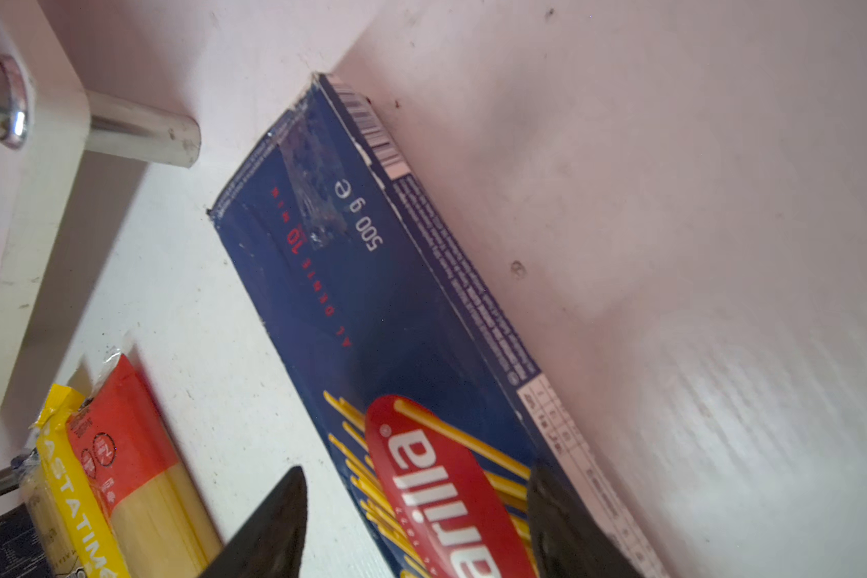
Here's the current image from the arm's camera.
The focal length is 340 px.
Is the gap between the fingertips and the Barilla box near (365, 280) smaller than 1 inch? nope
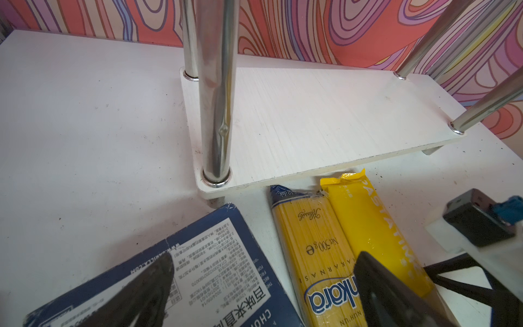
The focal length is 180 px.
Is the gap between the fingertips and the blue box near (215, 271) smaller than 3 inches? yep
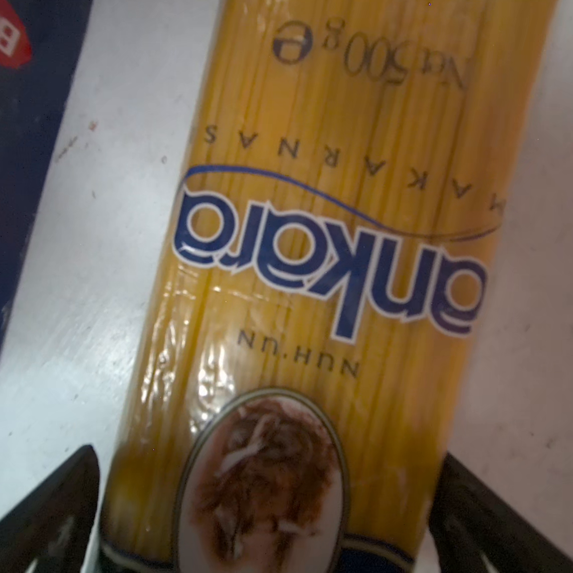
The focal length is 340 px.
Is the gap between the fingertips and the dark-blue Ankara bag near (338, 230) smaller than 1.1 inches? nope
